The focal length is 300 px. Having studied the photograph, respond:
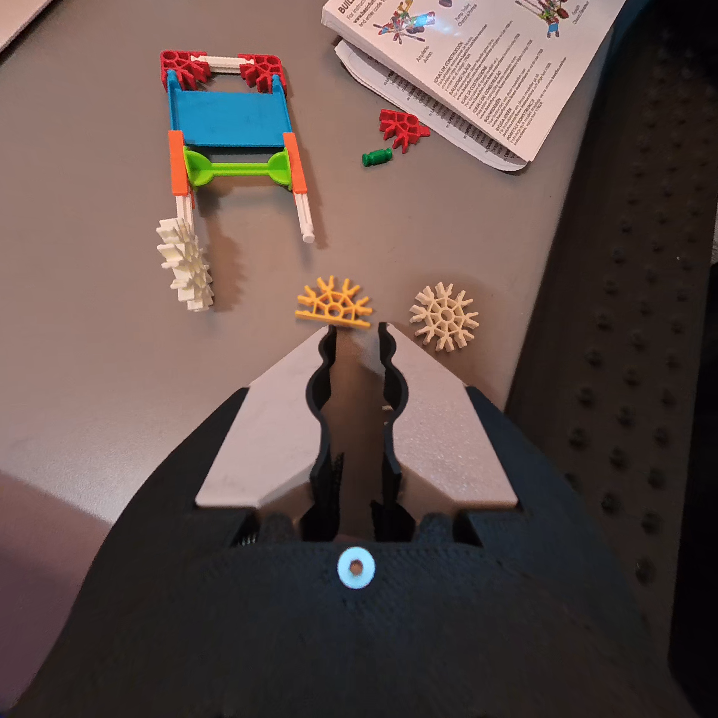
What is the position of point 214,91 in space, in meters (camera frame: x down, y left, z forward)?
(-0.151, 0.081, 0.169)

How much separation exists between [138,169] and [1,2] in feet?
0.36

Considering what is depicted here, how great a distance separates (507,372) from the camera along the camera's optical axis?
0.552ft

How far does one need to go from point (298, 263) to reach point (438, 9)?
0.18 metres

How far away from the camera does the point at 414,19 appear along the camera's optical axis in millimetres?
178

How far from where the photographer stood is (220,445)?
0.246 ft

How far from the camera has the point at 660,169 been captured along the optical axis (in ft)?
0.63

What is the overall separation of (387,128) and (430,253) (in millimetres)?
80

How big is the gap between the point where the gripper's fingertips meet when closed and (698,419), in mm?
203

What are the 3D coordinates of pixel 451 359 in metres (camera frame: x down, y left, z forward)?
(0.000, -0.050, 0.164)

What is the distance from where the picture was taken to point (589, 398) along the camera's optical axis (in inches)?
5.96

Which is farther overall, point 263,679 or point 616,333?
point 616,333

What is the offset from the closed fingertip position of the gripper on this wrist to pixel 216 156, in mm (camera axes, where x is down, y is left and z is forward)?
(-94, 77, 10)

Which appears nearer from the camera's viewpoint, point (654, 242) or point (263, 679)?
point (263, 679)

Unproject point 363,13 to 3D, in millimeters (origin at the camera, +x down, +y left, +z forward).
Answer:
(-199, -3, 173)

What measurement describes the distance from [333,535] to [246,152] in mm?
202

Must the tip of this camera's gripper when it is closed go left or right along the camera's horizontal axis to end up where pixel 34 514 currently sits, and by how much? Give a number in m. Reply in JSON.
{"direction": "left", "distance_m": 0.128}

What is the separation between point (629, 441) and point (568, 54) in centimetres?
23.6

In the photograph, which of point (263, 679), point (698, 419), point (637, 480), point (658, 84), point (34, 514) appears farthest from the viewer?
point (658, 84)

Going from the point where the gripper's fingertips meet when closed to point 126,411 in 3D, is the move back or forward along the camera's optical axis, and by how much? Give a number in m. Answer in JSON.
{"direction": "back", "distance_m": 0.020}

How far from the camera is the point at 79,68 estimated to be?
0.516 ft

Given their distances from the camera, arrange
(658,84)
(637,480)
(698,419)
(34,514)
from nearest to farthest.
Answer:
(34,514) → (637,480) → (698,419) → (658,84)

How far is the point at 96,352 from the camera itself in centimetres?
13.4

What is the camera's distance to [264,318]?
15.0 centimetres

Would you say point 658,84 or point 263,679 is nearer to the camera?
point 263,679

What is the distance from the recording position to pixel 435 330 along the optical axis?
0.525ft

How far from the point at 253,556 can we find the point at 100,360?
13.1cm
